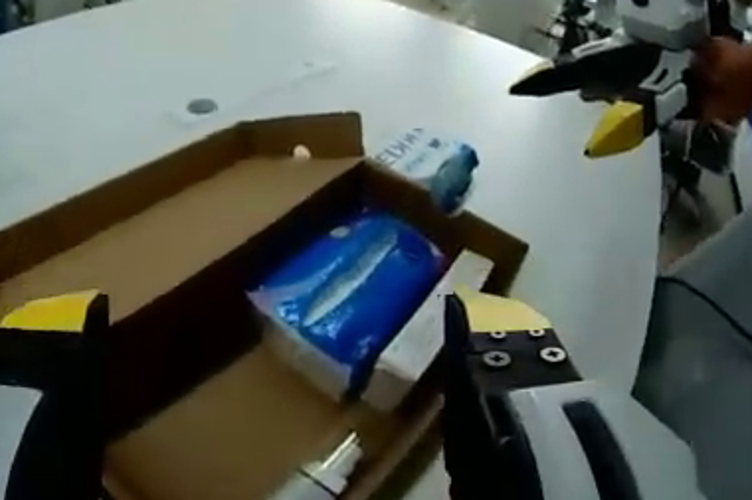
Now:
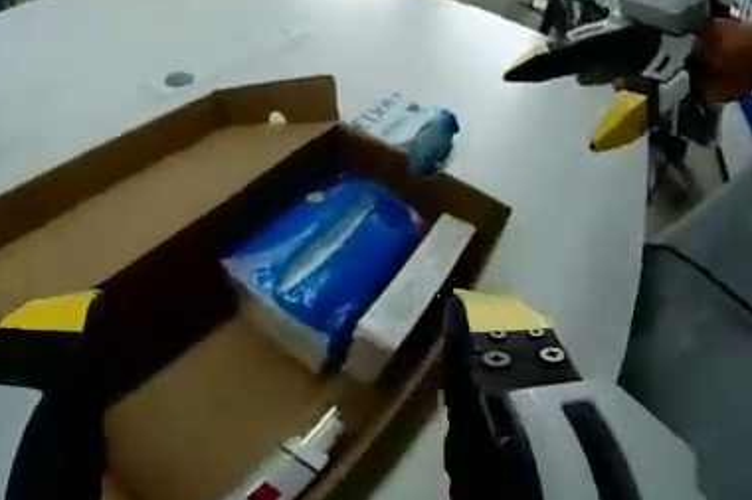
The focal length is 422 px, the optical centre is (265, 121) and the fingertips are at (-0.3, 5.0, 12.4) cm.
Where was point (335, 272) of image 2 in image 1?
[358, 306]
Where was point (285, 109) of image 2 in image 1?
[311, 143]
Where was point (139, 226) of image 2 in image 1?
[168, 257]
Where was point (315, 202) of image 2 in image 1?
[339, 237]
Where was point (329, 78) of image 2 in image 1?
[355, 114]
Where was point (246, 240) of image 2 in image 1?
[272, 273]
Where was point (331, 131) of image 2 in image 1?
[356, 167]
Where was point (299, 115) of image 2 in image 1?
[325, 150]
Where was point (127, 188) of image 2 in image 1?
[152, 217]
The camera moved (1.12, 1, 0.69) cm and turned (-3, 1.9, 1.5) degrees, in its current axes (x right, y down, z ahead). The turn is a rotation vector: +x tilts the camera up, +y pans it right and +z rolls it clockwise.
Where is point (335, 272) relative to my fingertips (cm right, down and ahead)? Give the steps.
Match in image 1: (358, 306)
Lens distortion: too large to triangulate
Depth: about 24.6 cm
Right of the camera: about 4.3 cm
Down from the camera: about 9.3 cm
From the fingertips = (right, down, depth) - fingertips = (4.3, 9.3, 24.6) - (-0.3, 5.0, 12.4) = (4.6, 4.3, 12.2) cm
Between the fingers? no
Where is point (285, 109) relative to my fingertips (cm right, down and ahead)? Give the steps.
Match in image 1: (311, 143)
Lens distortion: small
Without the rotation = (311, 143) rotated by (3, -1.9, -1.5) degrees = (297, 120)
Disparity in x = 297 - 285 = 12 px
Pixels from centre = 297 - 265 = 32 px
Depth = (focal length * move right - pixels from centre * move ahead) / disparity = (422 * 1.12 - 32 * 0.69) / 12 = (472.64 - 22.08) / 12 = 450.56 / 12 = 37.5 cm
Right of the camera = (x - centre x) * depth / focal length = (285 - 265) * 37.5 / 422 = 1.8 cm
Down from the camera = (y - centre y) * depth / focal length = (109 - 121) * 37.5 / 422 = -1.1 cm
From the fingertips = (right, down, depth) - fingertips = (1.8, -1.1, 37.5) - (-0.3, 5.0, 12.4) = (2.1, -6.1, 25.1) cm
Between the fingers? no
